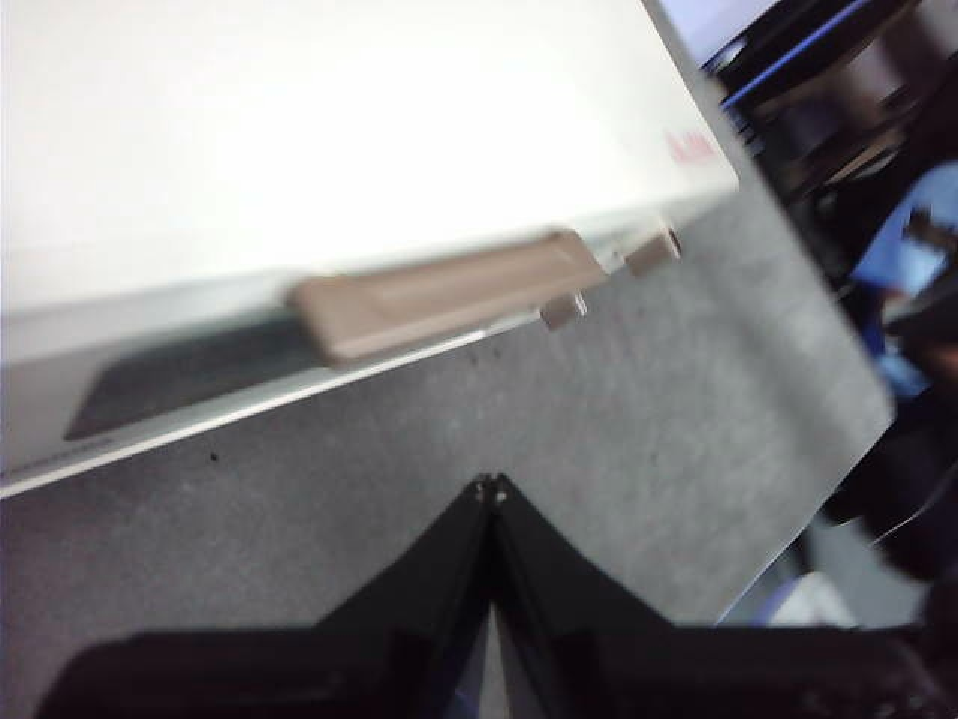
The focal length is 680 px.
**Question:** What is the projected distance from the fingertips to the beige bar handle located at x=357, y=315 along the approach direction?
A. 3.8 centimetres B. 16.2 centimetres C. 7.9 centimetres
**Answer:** C. 7.9 centimetres

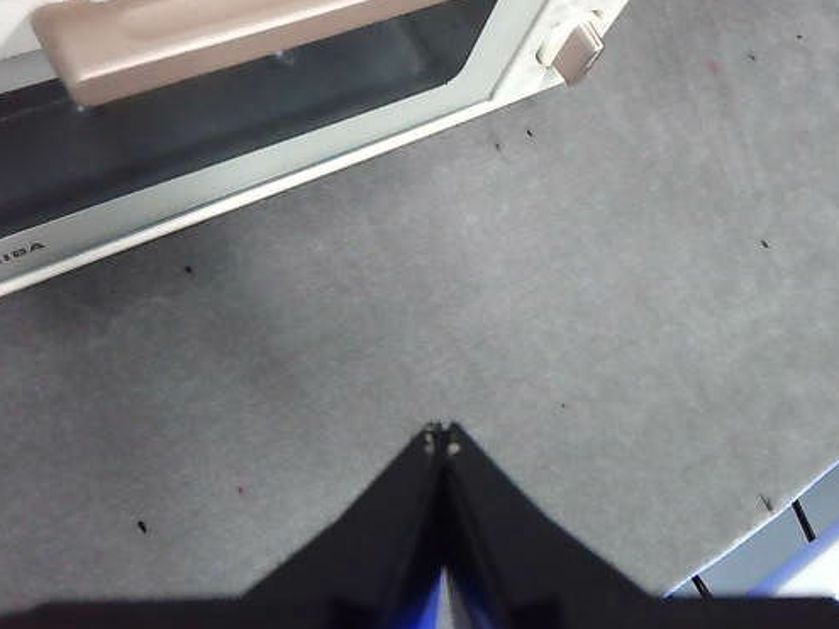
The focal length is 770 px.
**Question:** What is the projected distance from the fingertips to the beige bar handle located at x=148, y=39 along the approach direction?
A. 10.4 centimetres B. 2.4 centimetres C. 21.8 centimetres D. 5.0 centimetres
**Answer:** A. 10.4 centimetres

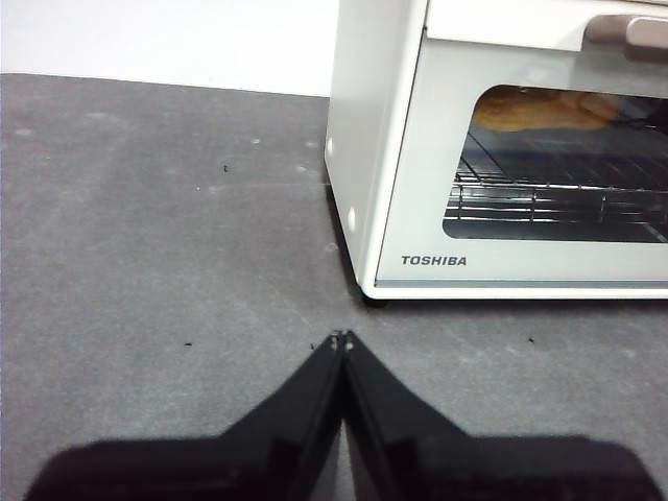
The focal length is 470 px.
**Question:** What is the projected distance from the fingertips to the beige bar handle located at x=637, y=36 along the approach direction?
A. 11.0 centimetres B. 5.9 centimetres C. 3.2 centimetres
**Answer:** A. 11.0 centimetres

